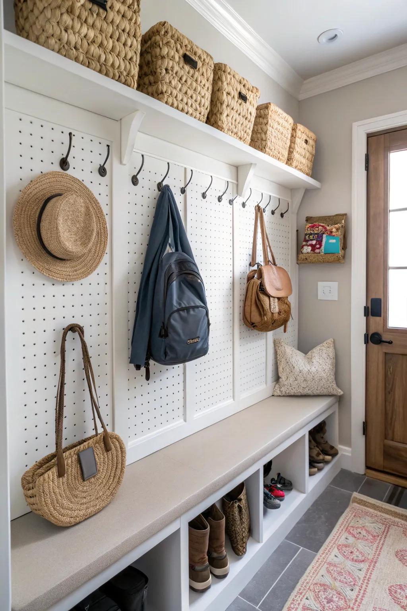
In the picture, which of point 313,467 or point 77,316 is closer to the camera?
point 77,316

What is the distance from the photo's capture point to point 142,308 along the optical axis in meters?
1.55

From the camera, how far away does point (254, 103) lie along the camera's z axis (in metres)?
1.90

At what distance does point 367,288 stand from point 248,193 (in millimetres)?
1049

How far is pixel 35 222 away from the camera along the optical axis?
47.9 inches

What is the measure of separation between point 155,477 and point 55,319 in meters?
0.73

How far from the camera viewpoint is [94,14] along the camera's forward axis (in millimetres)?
1126

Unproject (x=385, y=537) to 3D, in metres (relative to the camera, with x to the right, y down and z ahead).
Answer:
(0.93, 1.19, 1.94)

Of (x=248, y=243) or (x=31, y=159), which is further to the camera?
(x=248, y=243)

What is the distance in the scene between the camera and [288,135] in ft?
7.41

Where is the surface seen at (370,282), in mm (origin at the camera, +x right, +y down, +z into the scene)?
(1119, -153, 2535)

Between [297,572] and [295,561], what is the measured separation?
3.0 inches

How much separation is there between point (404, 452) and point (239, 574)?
56.5 inches

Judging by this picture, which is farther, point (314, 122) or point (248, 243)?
point (314, 122)

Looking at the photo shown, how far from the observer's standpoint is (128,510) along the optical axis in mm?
1268

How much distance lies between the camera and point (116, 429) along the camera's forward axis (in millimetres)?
1528

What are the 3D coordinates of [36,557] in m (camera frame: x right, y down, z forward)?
(-0.46, 0.70, 1.05)

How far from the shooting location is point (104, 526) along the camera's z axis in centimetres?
119

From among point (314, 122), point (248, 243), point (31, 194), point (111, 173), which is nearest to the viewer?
point (31, 194)

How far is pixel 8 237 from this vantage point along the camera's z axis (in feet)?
3.88

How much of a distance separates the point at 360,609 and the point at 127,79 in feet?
7.13

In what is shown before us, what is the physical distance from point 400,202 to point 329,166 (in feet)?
1.85

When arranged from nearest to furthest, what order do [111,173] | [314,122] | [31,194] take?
[31,194] < [111,173] < [314,122]
